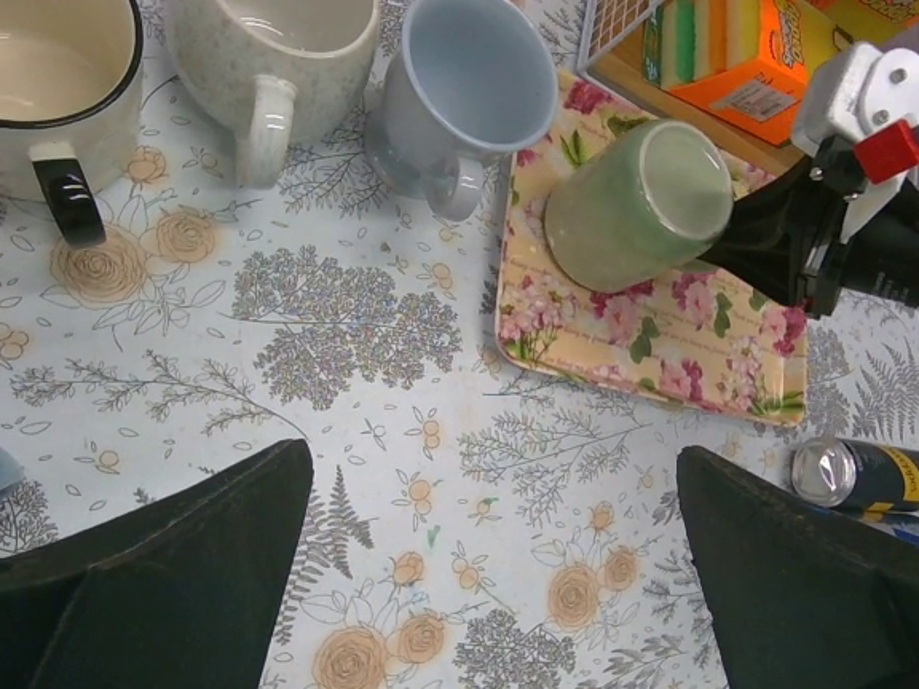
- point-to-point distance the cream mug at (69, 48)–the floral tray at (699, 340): 42.0 cm.
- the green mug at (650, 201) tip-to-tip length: 11.6 cm.
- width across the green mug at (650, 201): 8.0 cm.
